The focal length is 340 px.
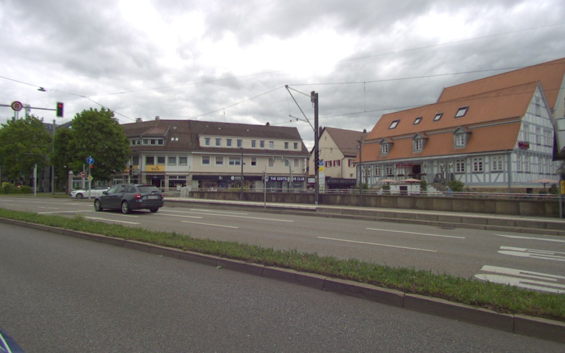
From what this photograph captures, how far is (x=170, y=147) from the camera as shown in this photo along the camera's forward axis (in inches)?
2030

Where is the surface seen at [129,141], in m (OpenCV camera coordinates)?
(-21.29, -4.66, 45.80)

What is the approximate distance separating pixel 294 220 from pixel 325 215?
178 centimetres

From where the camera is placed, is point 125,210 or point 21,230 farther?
point 125,210

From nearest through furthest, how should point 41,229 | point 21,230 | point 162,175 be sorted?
point 41,229 < point 21,230 < point 162,175

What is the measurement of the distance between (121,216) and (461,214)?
57.4 feet

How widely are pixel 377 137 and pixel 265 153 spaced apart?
18840 millimetres

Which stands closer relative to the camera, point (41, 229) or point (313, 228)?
point (41, 229)

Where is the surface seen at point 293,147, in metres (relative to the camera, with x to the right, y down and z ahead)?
(1.89, -4.85, 58.37)

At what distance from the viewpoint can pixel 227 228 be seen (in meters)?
11.8

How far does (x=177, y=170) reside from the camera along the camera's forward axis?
167ft

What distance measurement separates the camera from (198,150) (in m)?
51.7

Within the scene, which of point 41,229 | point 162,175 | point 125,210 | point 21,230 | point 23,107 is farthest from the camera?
point 162,175

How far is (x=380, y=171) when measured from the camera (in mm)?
41850

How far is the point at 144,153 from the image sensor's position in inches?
1945

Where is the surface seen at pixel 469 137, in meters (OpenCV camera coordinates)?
(18.43, -3.77, 34.00)

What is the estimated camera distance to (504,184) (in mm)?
30667

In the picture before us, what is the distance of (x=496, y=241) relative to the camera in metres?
9.81

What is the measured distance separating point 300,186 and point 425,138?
971 inches

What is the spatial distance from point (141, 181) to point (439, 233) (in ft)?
153

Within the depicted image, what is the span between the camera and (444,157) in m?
34.6

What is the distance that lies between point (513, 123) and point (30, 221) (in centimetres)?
3641

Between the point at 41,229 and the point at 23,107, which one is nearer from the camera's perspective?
the point at 41,229
